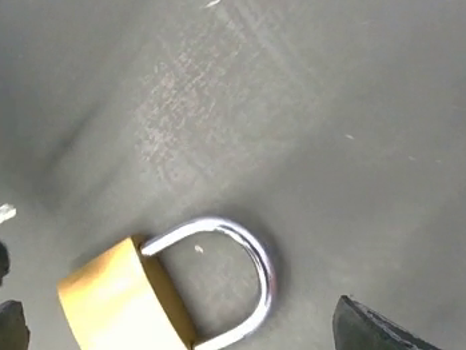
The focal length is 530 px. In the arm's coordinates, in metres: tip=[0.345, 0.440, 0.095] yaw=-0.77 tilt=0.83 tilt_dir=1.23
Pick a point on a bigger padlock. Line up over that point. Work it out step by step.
Bigger padlock: at (124, 311)
Going straight down, the gripper lands at: (254, 269)
Offset right in the picture ~ -0.056 m
Offset up in the picture ~ -0.023 m
Picture right, in the arm's axes = (cos(yaw), sin(yaw)) = (cos(-0.77), sin(-0.77)) = (0.718, -0.696)
Picture up, in the arm's axes = (-sin(yaw), cos(yaw)) = (0.696, 0.718)
Move = offset right * picture right + offset up * picture up = -0.056 * (0.718, -0.696) + (-0.023) * (0.696, 0.718) = (-0.056, 0.022) m
New position = tip + move = (0.345, 0.440) + (-0.056, 0.022) = (0.289, 0.462) m
Distance to move = sqrt((-0.056)**2 + 0.022**2) = 0.060 m
Already lined up (within 0.02 m)? 0.060 >= 0.02, so no
